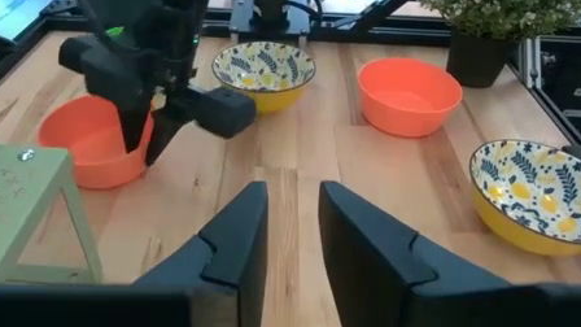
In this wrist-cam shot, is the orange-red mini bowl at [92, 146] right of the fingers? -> no
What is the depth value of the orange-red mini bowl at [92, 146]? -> approx. 46.1 centimetres
